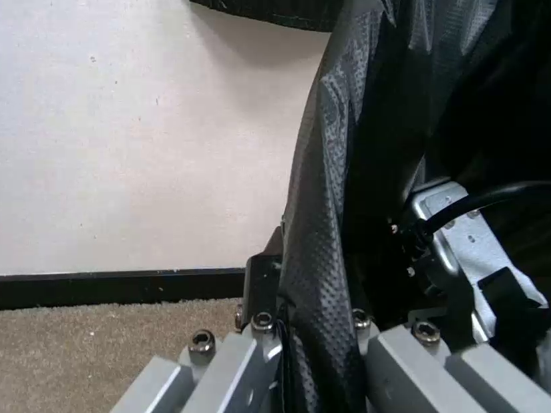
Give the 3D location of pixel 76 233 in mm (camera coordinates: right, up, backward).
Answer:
(-316, -33, -506)

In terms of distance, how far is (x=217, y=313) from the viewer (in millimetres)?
599

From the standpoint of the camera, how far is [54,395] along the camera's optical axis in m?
0.460

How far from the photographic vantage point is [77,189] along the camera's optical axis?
0.475 metres

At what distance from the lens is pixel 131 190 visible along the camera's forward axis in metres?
0.495

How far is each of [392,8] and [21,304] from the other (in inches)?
25.53

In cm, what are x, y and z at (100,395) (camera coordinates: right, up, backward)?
(-26.2, -21.3, -47.1)

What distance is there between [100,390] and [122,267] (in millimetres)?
150

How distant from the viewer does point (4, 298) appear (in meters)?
0.522

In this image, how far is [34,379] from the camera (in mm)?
469

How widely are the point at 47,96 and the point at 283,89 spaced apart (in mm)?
310

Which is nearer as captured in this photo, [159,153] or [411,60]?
[411,60]

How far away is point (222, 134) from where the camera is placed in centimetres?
48.4

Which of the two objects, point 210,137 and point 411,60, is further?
point 210,137

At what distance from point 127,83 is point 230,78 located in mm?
136

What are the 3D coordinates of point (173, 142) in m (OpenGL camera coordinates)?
(-0.149, 0.070, -0.474)

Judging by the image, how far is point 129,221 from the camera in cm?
51.7

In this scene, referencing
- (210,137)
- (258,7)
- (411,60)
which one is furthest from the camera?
(210,137)

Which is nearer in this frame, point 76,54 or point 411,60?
point 411,60

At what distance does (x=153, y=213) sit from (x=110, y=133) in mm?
116

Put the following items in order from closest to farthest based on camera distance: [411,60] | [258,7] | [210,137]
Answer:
1. [411,60]
2. [258,7]
3. [210,137]

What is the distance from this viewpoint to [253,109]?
47.6cm

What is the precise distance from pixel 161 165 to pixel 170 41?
5.46 inches
